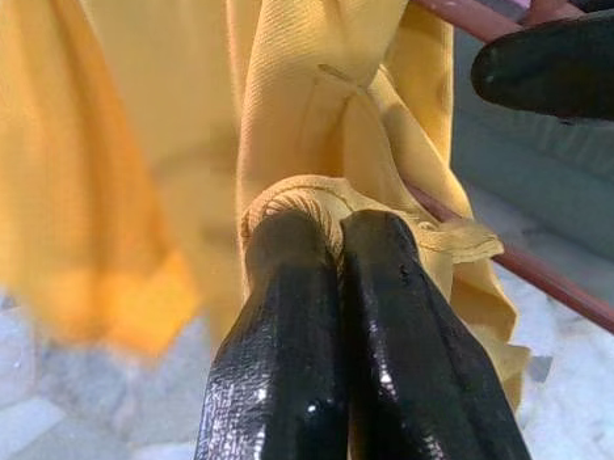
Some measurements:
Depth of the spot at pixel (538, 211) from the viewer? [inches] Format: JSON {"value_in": 38.9}
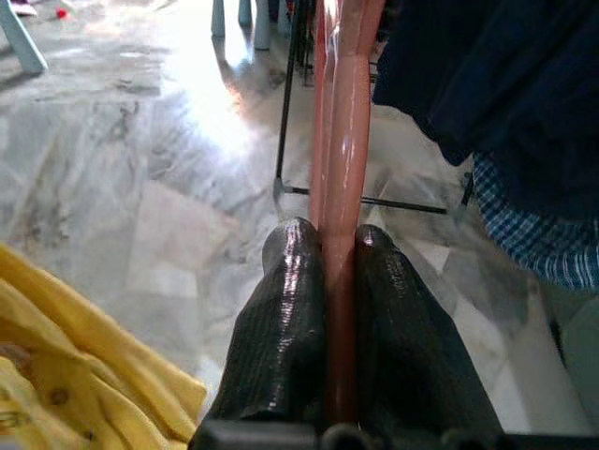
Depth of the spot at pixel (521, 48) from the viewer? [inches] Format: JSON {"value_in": 16.6}
